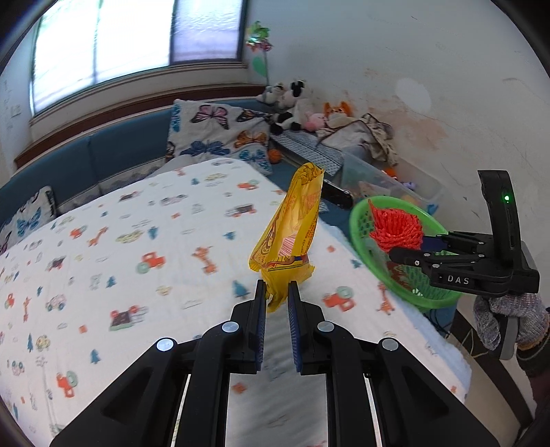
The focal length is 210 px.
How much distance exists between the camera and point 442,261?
14.7cm

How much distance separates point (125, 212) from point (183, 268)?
19.6cm

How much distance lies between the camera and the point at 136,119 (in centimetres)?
81.6

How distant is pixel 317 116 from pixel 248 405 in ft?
4.132

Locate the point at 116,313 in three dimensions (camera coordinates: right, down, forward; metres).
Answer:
(-0.194, 0.098, 0.193)

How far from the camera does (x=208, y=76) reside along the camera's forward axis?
1.391m

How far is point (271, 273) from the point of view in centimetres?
12.8

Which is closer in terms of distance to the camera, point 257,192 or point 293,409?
point 293,409

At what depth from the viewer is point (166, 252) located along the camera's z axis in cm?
27.4

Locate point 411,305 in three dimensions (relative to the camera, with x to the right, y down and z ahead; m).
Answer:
(0.189, 0.098, 0.238)

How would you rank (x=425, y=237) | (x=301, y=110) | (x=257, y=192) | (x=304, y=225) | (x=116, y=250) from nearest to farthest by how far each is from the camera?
(x=304, y=225), (x=425, y=237), (x=116, y=250), (x=257, y=192), (x=301, y=110)

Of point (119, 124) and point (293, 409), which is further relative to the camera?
point (119, 124)

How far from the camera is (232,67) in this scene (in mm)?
1454

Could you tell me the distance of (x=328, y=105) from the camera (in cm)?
100.5

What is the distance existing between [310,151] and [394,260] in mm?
968

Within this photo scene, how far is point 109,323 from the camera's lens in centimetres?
18.1

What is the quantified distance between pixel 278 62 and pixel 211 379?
5.720ft

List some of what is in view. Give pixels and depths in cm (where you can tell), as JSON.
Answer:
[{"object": "bed", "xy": [138, 261], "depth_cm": 25.5}, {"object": "red net", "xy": [395, 227]}, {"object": "yellow snack wrapper", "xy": [292, 234], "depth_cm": 13.0}, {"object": "basket", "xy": [358, 224], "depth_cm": 34.1}, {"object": "clear storage bin", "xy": [388, 179]}, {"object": "blue sofa", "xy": [103, 155], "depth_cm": 77.9}]
